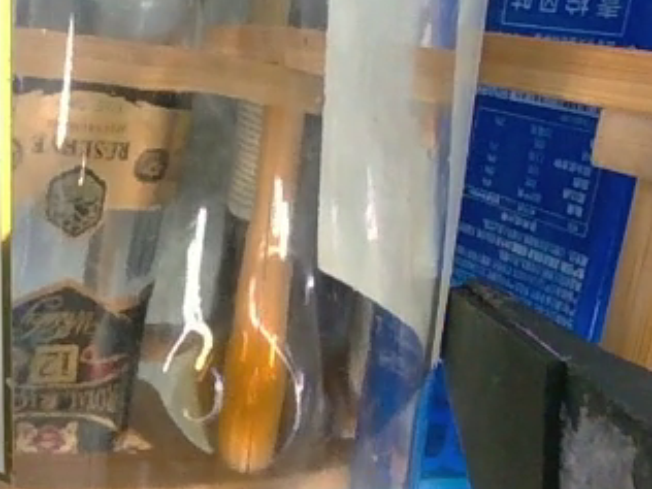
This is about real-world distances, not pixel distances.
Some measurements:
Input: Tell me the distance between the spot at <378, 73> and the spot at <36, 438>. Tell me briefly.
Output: Best guess: 2.7 inches.
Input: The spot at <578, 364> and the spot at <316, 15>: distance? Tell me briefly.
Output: 2.0 inches or so.
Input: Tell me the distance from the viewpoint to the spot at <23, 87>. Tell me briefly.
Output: That's 4.2 inches.
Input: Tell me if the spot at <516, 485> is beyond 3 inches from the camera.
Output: yes
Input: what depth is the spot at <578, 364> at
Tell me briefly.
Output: The camera is 4.2 inches from the spot at <578, 364>.
